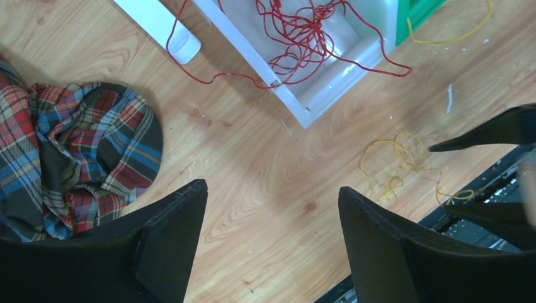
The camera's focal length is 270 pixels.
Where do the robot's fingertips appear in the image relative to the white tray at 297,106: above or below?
Below.
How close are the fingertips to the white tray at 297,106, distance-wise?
About 4.3 inches.
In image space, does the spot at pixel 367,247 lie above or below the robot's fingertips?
Below.
